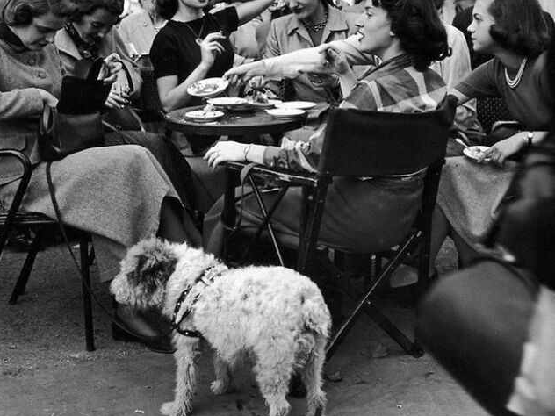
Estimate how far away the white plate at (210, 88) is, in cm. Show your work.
Opposite edges: (187, 92), (229, 83)
Real span ≈ 22.1 cm
Span in pixels = √((229 − 187)² + (92 − 83)²) = 43 px
Focal length ≈ 940 px
Distance = focal length × real span / span in pixels = 940 × 22.1 / 43 = 483.1 cm
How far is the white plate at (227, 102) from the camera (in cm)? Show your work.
Opposite edges: (207, 102), (247, 102)
Real span ≈ 20.0 cm
Span in pixels = 247 − 207 = 40 px
Distance = focal length × real span / span in pixels = 940 × 20.0 / 40 = 470.0 cm
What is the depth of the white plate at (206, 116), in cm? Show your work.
Opposite edges: (184, 115), (224, 115)
Real span ≈ 18.9 cm
Span in pixels = 224 − 184 = 40 px
Distance = focal length × real span / span in pixels = 940 × 18.9 / 40 = 444.1 cm
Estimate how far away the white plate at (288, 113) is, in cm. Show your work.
Opposite edges: (266, 112), (305, 112)
Real span ≈ 18.6 cm
Span in pixels = 305 − 266 = 39 px
Distance = focal length × real span / span in pixels = 940 × 18.6 / 39 = 448.3 cm
